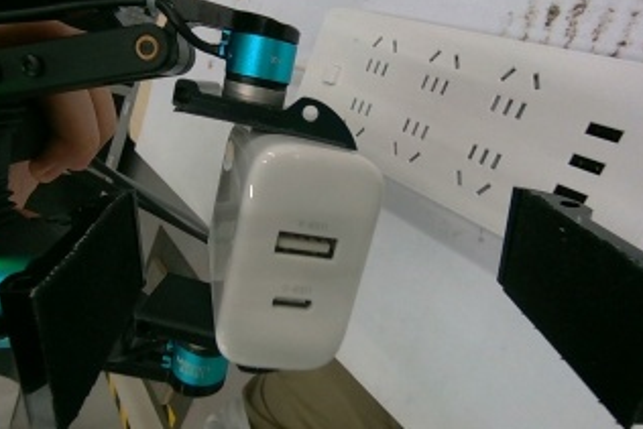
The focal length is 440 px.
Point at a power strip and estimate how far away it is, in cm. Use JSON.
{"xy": [479, 112], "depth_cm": 21.7}
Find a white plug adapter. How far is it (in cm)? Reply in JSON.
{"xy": [300, 190], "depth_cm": 6.9}
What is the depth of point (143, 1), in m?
0.08
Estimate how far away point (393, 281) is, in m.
0.28
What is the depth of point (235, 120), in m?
0.08
